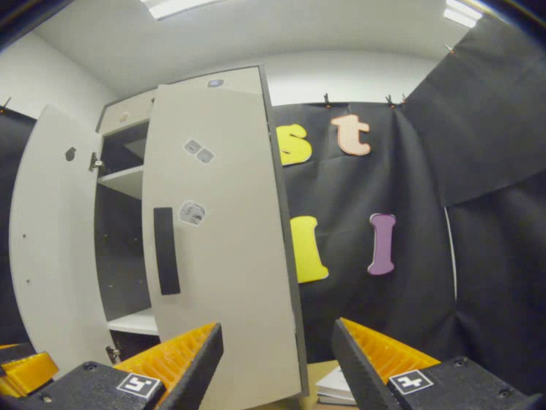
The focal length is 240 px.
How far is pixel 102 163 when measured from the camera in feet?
1.830

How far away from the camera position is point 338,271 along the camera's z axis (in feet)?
3.052

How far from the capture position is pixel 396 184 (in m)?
1.015

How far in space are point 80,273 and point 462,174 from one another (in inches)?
54.78

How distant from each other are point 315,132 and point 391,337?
1.216 metres

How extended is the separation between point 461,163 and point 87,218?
136.5 cm

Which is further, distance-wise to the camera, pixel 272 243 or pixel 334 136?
pixel 334 136

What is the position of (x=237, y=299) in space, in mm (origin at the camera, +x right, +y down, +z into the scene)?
(-65, 194, 393)

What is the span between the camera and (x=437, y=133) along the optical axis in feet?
2.936

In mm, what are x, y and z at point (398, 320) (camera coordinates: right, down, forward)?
(588, 581, 850)

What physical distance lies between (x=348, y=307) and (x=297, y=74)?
162.6 centimetres

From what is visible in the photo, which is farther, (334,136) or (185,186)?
(334,136)

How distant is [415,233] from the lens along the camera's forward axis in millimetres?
927

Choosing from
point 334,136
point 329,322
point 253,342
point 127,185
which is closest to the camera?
point 253,342

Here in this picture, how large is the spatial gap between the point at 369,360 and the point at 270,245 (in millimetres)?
370

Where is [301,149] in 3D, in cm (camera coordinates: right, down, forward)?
(14.0, -30.9, 112.5)

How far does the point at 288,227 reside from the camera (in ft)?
1.525

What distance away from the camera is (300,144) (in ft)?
3.737

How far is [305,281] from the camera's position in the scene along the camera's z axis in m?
0.923

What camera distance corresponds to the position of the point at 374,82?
1306mm

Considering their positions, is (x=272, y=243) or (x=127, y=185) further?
(x=127, y=185)

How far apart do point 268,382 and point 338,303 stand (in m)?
0.618

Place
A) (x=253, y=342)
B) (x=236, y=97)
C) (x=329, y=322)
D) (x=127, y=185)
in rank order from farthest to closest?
(x=329, y=322) > (x=127, y=185) > (x=236, y=97) > (x=253, y=342)
